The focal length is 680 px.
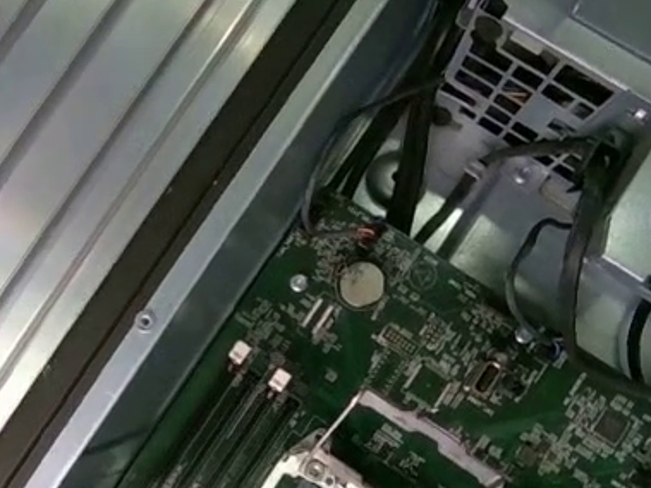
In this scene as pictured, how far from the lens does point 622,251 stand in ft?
0.75

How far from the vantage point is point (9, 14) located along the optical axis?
0.35 meters

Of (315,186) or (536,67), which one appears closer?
(536,67)

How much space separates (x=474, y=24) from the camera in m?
0.26

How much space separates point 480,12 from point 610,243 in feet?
0.30

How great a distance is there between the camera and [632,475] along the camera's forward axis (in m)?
0.29

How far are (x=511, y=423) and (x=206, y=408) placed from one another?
0.13 m

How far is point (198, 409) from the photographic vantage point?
11.52 inches

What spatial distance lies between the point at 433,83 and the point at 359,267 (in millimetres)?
87

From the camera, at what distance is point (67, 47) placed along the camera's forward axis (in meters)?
0.35

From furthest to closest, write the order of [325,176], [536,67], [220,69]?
[220,69] → [325,176] → [536,67]

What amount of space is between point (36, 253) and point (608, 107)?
26.5 centimetres

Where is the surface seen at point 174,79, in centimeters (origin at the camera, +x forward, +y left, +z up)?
(35.2, 7.8, 8.4)

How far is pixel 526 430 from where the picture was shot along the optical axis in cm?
29.7

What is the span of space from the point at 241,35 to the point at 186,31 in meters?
0.03

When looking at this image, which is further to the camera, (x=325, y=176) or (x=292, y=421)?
(x=325, y=176)

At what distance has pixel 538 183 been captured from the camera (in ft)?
1.08

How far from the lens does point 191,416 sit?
0.29 metres

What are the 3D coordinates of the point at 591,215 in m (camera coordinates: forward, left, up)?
(0.238, -0.088, 0.009)

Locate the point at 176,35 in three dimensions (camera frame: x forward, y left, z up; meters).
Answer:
(0.353, 0.077, 0.107)

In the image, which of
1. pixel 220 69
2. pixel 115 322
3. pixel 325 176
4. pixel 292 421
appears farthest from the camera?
pixel 220 69

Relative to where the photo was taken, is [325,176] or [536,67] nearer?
[536,67]

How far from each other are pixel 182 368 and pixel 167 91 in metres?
0.15
